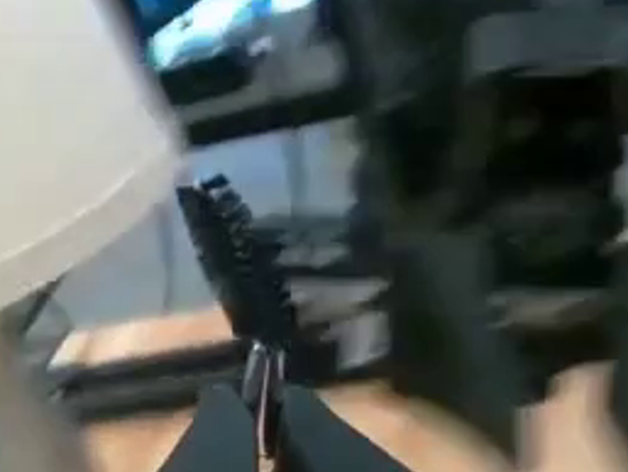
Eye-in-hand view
Operator: The surface at (511, 275): more than 0.2 m from the lens or not? Yes or no?
Robot: yes
Operator: What's nearer the camera in this picture, the surface at (186, 338) or the surface at (345, 253)?
Robot: the surface at (345, 253)
Operator: Tell me the distance from the viewpoint to the surface at (204, 123).
Robot: 1.080 m
Operator: depth from camera for the surface at (169, 319)
Robot: 0.819 m
Operator: Find the distance between the surface at (204, 123) and the surface at (345, 253).
Robot: 0.844 m
Operator: I want to know how far the surface at (79, 135) is from the camera.
Robot: 0.281 m
Operator: At what distance from the camera does the surface at (526, 47) appear?
Robot: 0.252 m
